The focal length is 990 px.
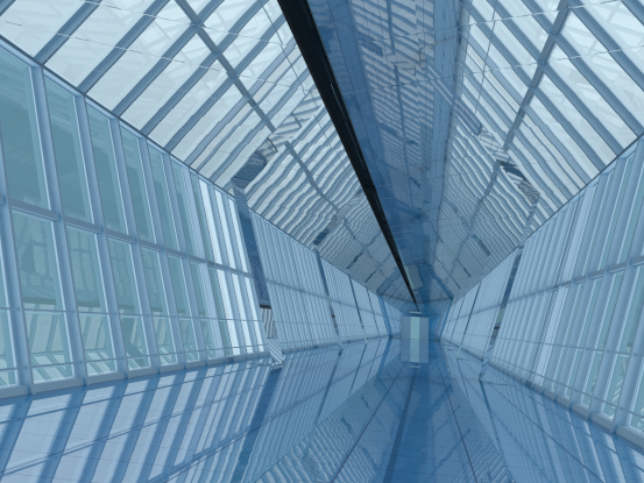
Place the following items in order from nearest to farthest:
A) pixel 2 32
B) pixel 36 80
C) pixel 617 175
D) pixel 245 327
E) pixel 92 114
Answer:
pixel 2 32
pixel 36 80
pixel 617 175
pixel 245 327
pixel 92 114

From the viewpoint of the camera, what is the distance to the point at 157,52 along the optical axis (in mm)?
11423

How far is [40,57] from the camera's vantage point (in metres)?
13.9

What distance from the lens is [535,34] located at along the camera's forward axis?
9.96m

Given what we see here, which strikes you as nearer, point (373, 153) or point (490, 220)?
point (373, 153)

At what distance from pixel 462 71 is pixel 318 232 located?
25.1 metres

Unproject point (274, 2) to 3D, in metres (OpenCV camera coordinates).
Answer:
(-0.38, -1.96, 8.04)

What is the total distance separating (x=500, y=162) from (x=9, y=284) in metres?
9.44

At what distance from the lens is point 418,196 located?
21505mm

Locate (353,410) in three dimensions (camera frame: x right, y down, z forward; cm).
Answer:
(38, 207, 1362)

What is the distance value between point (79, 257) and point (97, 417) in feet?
72.5

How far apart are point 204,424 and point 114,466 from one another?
3.18 meters

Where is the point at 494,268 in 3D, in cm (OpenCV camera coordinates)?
(711, 92, 4306)

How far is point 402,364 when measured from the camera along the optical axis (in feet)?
103

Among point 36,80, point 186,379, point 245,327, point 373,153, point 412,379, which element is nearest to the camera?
point 36,80

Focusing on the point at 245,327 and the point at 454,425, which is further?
the point at 245,327

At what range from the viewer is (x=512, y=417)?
14621 millimetres

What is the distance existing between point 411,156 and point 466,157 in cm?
133

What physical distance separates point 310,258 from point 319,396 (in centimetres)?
2826

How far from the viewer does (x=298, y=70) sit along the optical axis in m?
10.5

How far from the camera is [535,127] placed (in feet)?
50.0

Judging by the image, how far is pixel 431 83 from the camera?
11.5 metres
